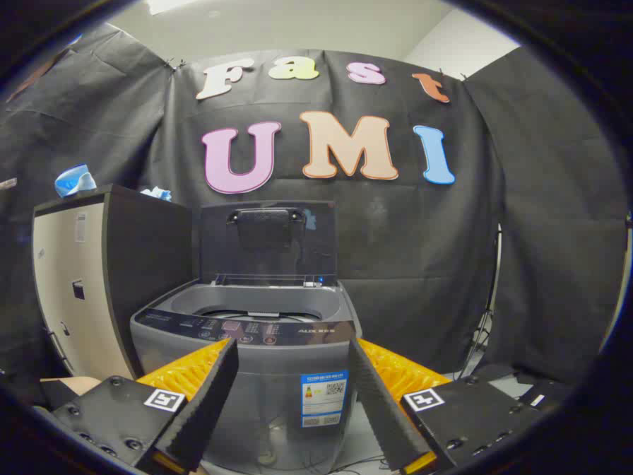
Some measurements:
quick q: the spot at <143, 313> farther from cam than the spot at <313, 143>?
No

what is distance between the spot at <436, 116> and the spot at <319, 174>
64.5 cm

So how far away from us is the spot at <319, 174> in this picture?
71.2 cm

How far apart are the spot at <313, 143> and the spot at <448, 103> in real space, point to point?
76.4 cm

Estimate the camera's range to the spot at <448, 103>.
78.8 cm

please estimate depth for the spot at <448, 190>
76.1 cm

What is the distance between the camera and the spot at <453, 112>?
78.7 cm

